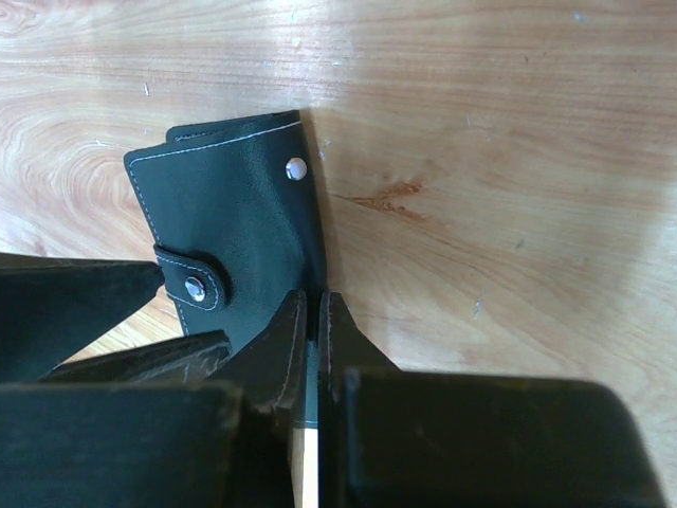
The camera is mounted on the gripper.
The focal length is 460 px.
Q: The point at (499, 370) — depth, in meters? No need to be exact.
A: about 0.13 meters
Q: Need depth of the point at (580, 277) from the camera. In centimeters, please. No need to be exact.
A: about 11 centimeters
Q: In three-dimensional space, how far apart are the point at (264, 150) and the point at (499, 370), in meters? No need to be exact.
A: about 0.09 meters
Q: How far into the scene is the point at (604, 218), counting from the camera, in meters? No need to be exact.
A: about 0.11 meters
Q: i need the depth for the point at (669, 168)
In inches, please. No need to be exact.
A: about 4 inches
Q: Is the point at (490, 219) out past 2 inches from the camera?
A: yes
